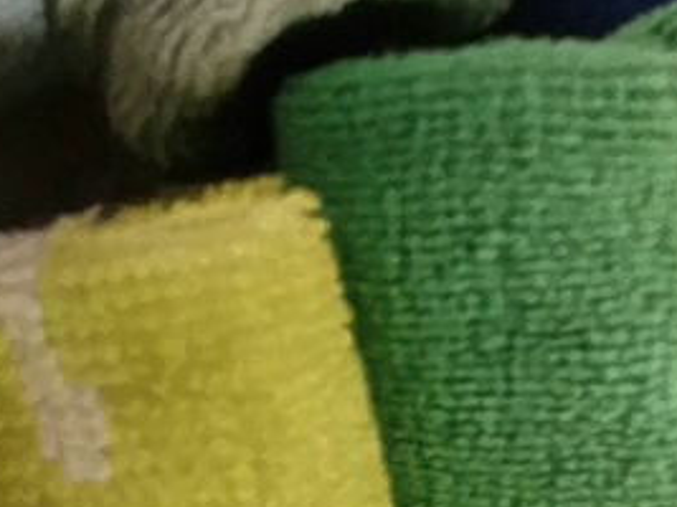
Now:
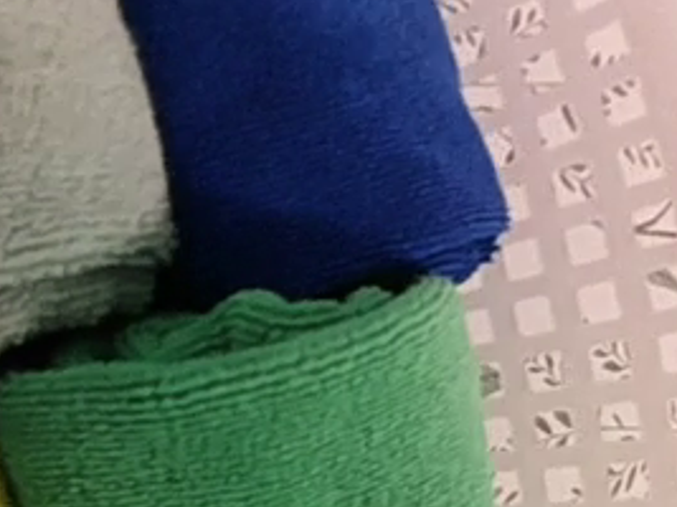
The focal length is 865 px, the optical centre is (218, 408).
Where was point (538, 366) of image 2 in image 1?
out of view
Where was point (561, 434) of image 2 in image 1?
out of view
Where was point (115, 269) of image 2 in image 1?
out of view
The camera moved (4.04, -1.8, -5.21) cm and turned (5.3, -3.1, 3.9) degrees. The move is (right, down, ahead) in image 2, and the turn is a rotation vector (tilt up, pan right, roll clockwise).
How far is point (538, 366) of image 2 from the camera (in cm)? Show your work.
Same point in image 1: out of view, so can't triangulate
Depth by eye ≈ 14.5 cm
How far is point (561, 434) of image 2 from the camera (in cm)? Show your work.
Same point in image 1: out of view, so can't triangulate
Depth by eye ≈ 14.4 cm
